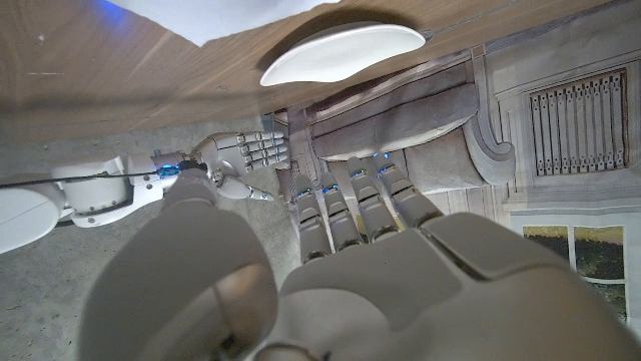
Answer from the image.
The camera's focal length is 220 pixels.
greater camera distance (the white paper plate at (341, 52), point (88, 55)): the white paper plate at (341, 52)
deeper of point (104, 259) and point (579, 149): point (104, 259)
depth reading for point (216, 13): 17.1 cm
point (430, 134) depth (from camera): 64.6 cm
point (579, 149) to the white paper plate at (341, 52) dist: 59.1 cm
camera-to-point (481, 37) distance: 47.2 cm
